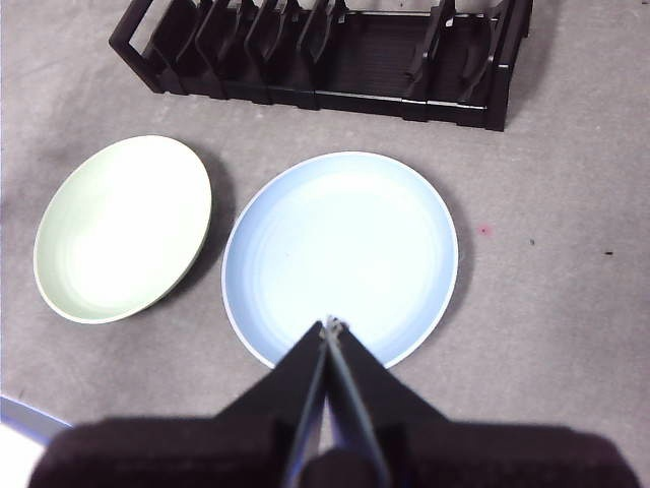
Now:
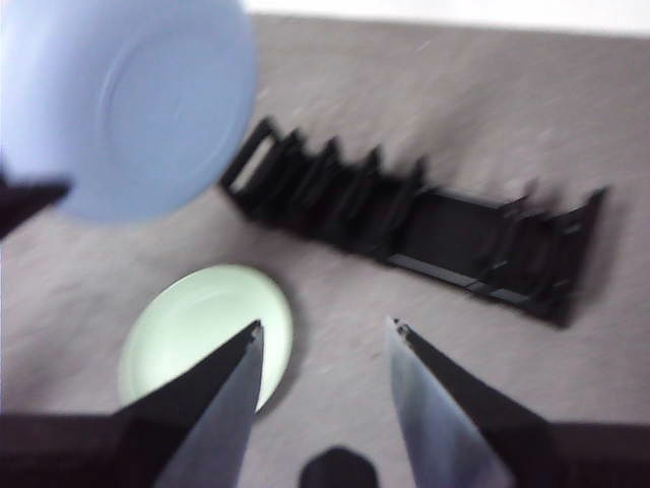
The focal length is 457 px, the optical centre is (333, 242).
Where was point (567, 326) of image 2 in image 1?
[504, 127]
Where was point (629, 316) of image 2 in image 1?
[567, 104]
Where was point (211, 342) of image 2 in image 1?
[132, 220]
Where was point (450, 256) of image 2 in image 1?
[377, 83]
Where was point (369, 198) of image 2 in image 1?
[285, 42]
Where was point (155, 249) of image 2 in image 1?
[59, 142]
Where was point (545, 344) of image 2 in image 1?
[484, 148]
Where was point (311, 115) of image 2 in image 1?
out of view
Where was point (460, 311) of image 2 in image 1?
[393, 136]
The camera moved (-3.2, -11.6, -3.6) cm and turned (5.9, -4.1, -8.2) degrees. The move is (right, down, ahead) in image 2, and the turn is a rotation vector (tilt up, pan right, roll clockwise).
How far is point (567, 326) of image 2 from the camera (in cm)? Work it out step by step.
Match in image 1: (504, 127)
Lens distortion: small
With the camera's turn undone = (504, 127) rotated by (-5.9, 4.1, 8.2) degrees = (551, 201)
Disparity in y = 201 - 326 = -125 px
Pixels from centre = 201 - 242 = -41 px
Depth = (focal length * move down - pixels from centre * move ahead) / disparity = (457 * (-11.6) - (-41) * (-3.6)) / (-125) = (-5301.2 - 147.6) / (-125) = -5448.8 / (-125) = 43.6 cm
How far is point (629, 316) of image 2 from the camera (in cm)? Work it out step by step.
Match in image 1: (567, 104)
Lens distortion: small
With the camera's turn undone = (567, 104) rotated by (-5.9, 4.1, 8.2) degrees = (619, 187)
Disparity in y = 187 - 316 = -129 px
Pixels from centre = 187 - 242 = -55 px
Depth = (focal length * move down - pixels from centre * move ahead) / disparity = (457 * (-11.6) - (-55) * (-3.6)) / (-129) = (-5301.2 - 198) / (-129) = -5499.2 / (-129) = 42.6 cm
